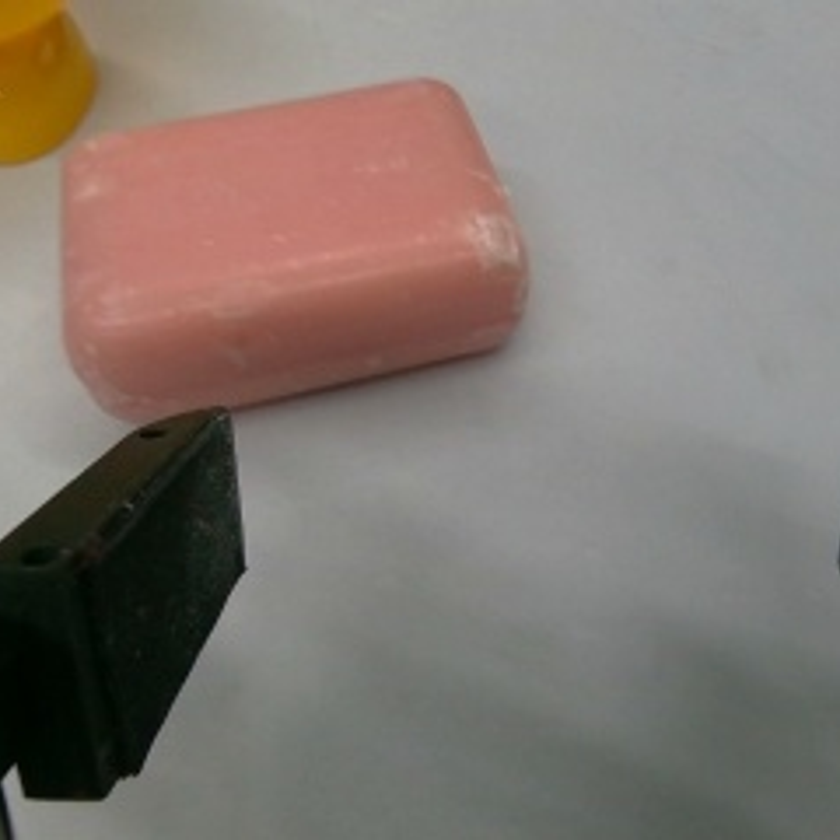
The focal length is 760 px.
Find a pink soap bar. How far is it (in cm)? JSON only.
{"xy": [295, 253], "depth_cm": 12.5}
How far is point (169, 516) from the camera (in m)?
0.077
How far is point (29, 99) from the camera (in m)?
0.174
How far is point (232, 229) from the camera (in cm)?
12.7
